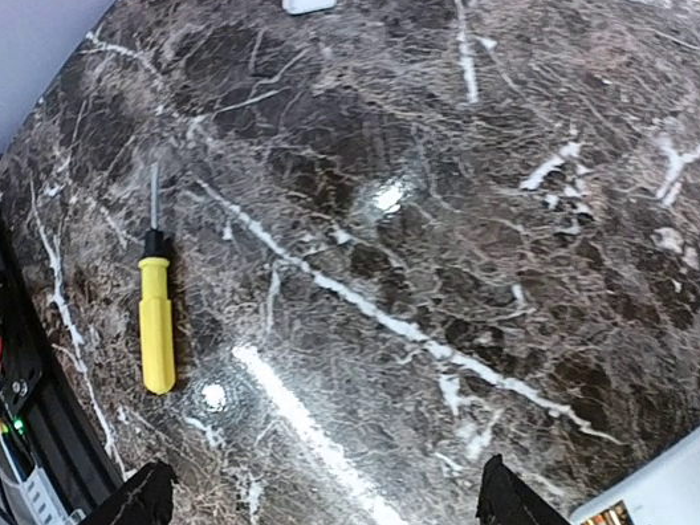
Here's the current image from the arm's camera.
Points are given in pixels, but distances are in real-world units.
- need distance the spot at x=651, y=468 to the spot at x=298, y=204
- 0.224m
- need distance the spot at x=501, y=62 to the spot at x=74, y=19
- 0.430m
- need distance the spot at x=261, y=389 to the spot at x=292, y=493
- 0.060m
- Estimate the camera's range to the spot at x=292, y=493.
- 0.219m
